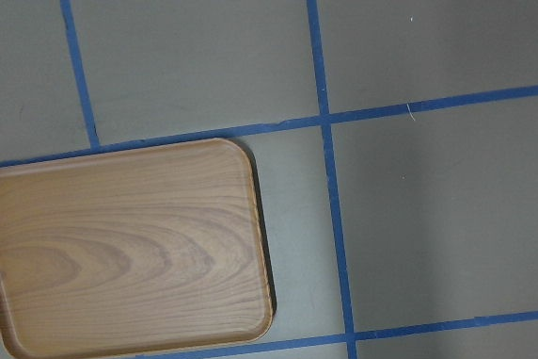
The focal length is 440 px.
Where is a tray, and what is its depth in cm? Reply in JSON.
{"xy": [133, 250], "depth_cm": 47.4}
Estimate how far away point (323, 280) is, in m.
0.479
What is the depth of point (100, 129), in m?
0.453
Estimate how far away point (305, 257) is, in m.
0.475
